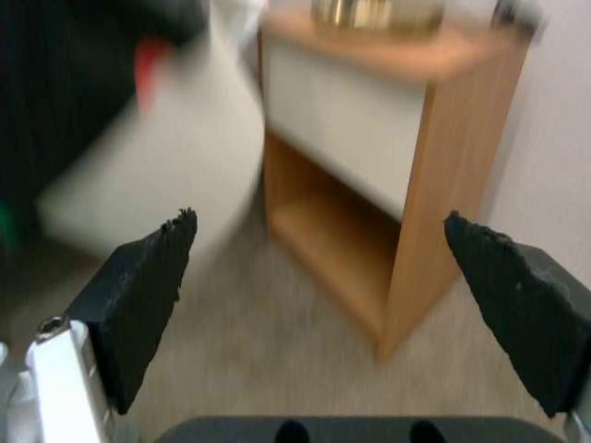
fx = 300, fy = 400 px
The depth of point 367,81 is 42.7 cm.
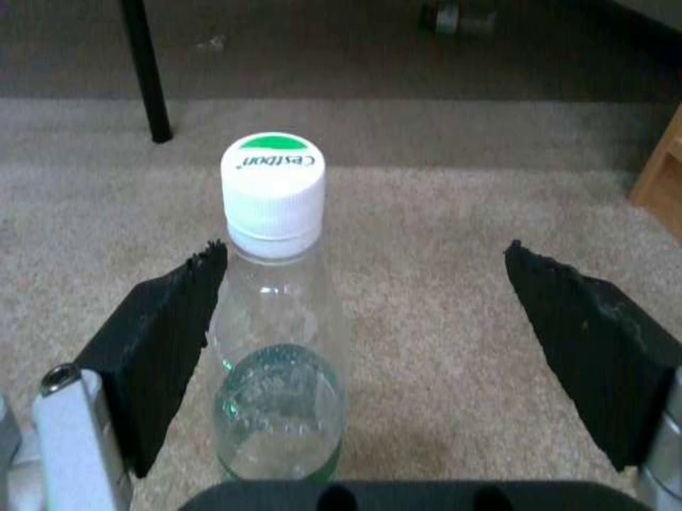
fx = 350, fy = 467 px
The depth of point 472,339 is 30.0 cm.
